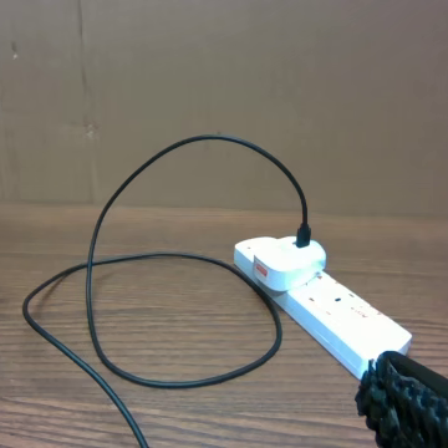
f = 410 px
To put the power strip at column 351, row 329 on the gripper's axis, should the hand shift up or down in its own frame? down
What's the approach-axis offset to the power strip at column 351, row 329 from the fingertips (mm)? 202 mm
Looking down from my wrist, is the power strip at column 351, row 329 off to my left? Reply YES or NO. NO
